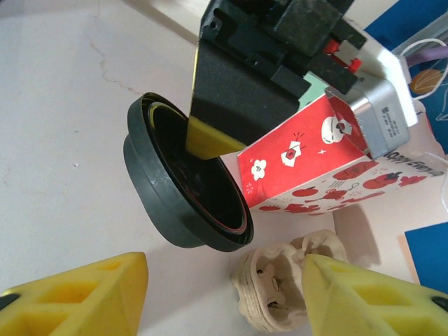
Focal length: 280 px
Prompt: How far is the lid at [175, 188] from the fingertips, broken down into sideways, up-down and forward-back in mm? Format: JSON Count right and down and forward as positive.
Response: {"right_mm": -19, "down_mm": -19, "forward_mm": 19}

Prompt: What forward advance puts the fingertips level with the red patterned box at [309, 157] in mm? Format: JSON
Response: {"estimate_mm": 285}

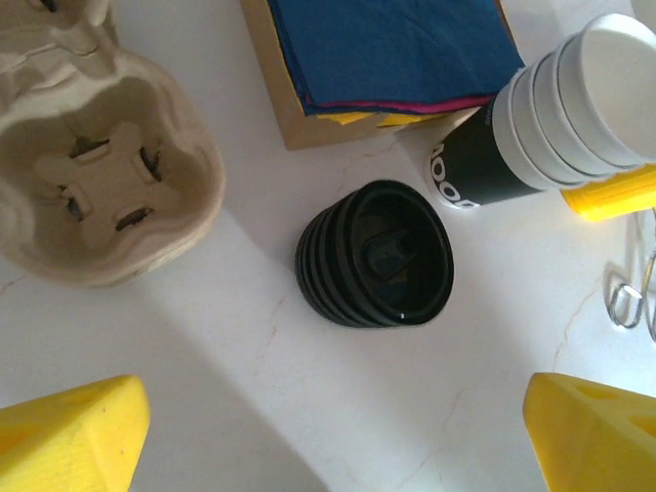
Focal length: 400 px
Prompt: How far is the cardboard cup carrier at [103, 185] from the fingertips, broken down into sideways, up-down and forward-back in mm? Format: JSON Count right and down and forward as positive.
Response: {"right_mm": -129, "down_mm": -5, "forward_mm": 146}

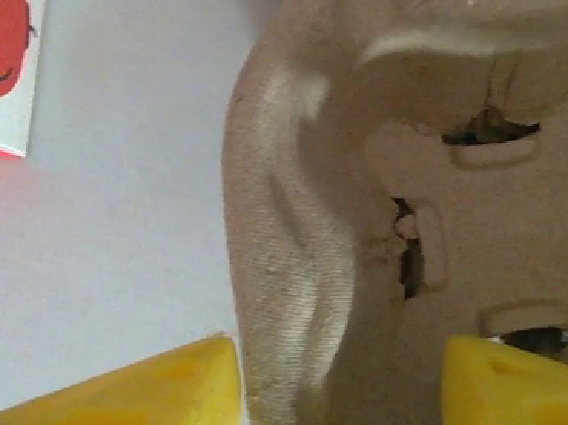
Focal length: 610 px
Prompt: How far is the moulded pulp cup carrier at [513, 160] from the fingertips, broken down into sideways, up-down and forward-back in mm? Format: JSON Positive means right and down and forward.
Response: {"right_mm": 39, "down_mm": -11, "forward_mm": 50}

